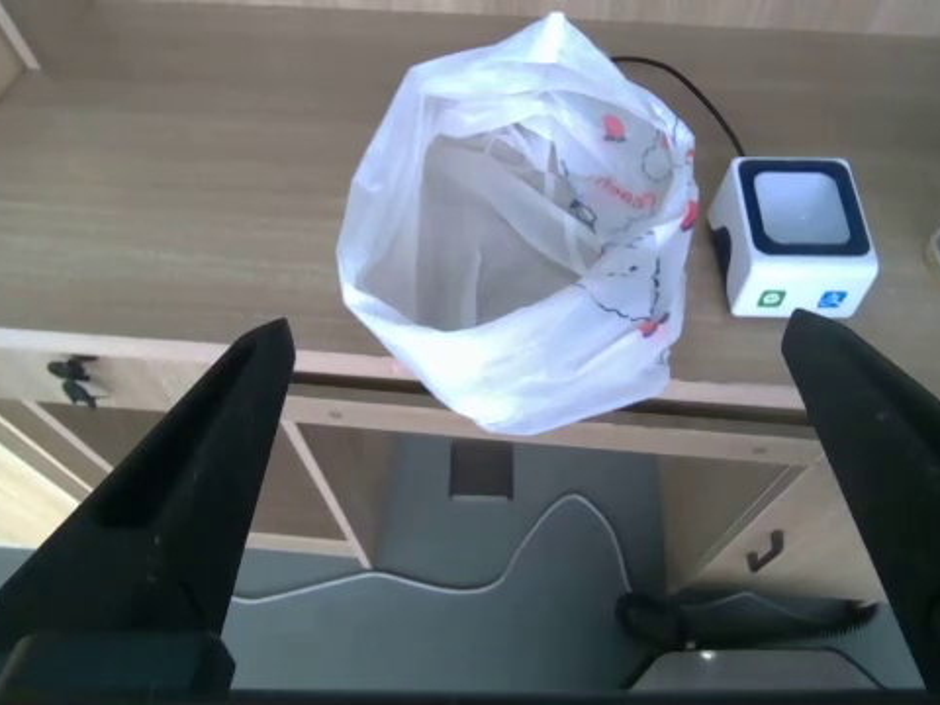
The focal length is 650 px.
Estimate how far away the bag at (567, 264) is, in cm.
47.9
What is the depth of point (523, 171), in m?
0.57
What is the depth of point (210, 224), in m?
0.54
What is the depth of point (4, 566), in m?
1.09
